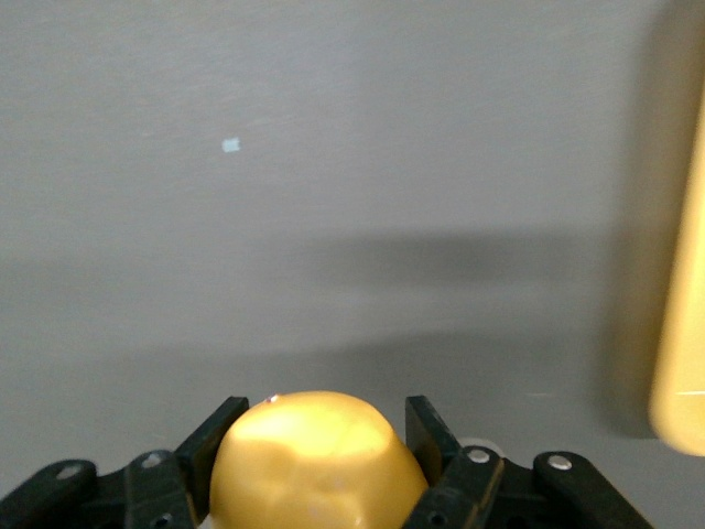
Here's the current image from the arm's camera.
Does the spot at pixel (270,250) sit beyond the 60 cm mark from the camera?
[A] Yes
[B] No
B

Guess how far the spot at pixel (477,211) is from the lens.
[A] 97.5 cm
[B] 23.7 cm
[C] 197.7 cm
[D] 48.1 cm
B

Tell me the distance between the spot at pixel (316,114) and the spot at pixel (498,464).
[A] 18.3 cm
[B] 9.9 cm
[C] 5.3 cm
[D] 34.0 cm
A

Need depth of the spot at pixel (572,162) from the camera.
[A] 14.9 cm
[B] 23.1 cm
B

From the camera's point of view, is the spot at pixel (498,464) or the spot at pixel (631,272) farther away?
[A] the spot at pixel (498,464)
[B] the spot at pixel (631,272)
B

